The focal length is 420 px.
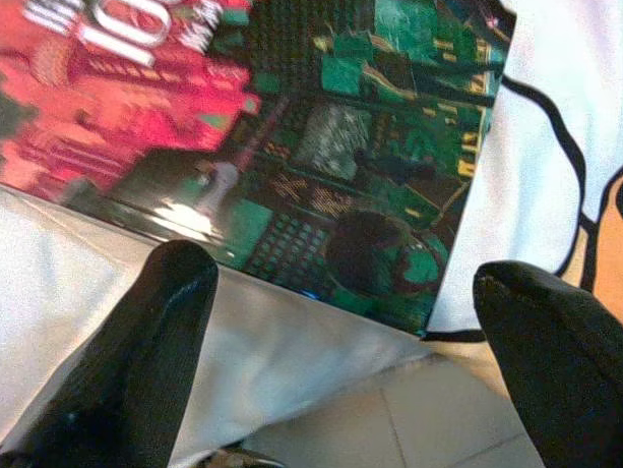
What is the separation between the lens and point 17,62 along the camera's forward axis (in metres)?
0.112

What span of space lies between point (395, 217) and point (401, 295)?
23 millimetres

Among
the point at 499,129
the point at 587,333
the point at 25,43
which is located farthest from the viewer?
the point at 499,129

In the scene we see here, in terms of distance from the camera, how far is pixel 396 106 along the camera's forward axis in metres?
0.129

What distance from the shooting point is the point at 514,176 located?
0.452 feet

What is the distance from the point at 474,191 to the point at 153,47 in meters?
0.108

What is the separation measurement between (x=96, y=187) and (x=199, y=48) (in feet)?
0.166

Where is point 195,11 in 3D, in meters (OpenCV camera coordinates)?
(-0.035, -0.067, 0.123)

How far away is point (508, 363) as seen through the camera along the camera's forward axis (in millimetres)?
88

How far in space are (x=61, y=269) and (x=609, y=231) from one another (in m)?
0.195

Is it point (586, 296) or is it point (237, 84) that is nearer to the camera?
point (586, 296)

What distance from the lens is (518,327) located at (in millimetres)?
83

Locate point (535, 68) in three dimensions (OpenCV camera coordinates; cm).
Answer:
(8.0, -5.9, 14.7)

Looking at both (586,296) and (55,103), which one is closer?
(586,296)

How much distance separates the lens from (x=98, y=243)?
118mm

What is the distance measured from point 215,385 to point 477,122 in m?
0.123

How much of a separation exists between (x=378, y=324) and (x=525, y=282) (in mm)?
46

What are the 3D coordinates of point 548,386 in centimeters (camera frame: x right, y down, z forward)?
(4.3, 2.8, 7.5)

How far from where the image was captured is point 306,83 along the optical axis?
0.125 metres

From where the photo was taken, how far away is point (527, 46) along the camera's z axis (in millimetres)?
148

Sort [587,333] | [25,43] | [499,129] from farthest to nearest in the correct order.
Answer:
[499,129] > [25,43] > [587,333]

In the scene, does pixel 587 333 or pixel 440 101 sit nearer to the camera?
pixel 587 333

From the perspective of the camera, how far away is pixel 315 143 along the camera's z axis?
12.3cm
